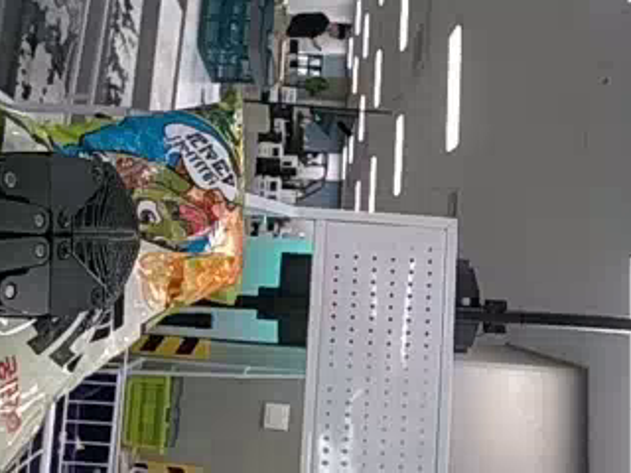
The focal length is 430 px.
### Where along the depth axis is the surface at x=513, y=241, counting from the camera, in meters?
about 2.91 m

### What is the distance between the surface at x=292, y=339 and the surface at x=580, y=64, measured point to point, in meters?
about 2.18 m

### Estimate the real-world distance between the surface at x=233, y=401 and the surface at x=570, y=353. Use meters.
about 1.77 m

